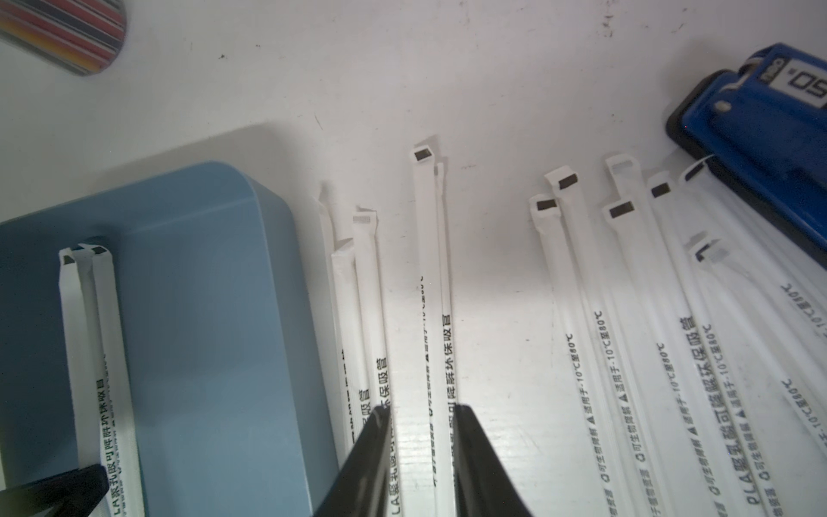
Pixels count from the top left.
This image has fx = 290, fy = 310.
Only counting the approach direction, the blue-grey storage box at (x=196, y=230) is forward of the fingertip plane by 4 in.
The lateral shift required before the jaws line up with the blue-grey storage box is 5 in left.
